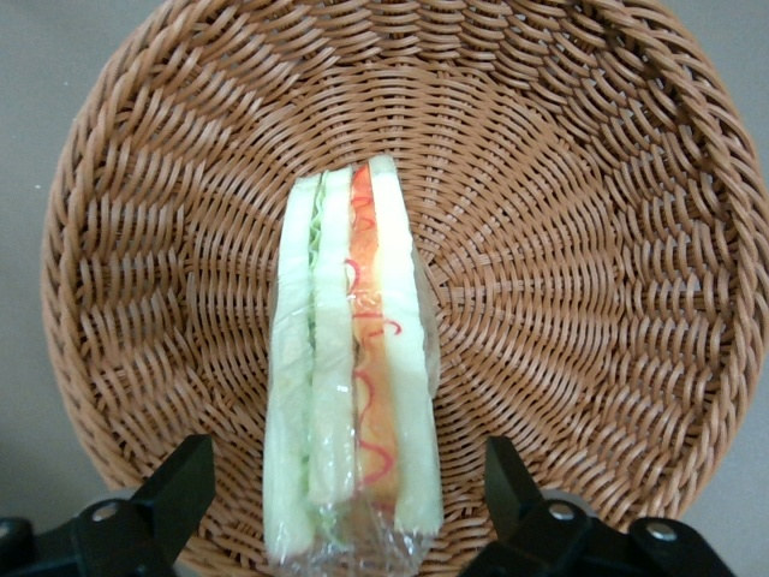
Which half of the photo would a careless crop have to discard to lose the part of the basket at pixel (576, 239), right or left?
right

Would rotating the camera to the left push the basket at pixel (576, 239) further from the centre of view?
yes

